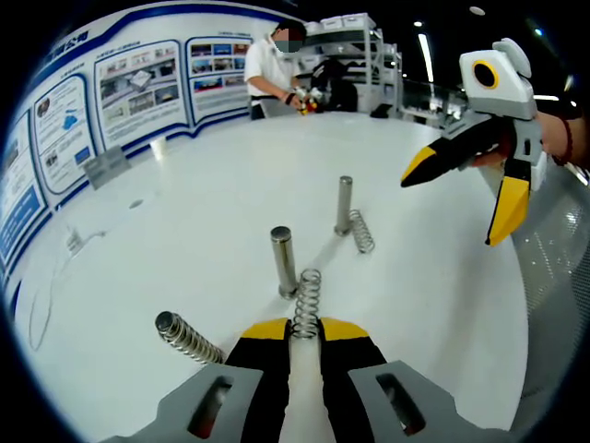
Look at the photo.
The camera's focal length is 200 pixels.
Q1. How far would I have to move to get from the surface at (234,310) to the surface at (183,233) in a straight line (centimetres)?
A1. My estimate is 13.2 centimetres.

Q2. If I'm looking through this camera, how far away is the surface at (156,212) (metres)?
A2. Roughly 0.256 metres from the viewpoint.

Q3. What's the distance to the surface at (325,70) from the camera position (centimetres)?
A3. Close to 170.6 centimetres.

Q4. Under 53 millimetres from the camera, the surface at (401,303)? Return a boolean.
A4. false

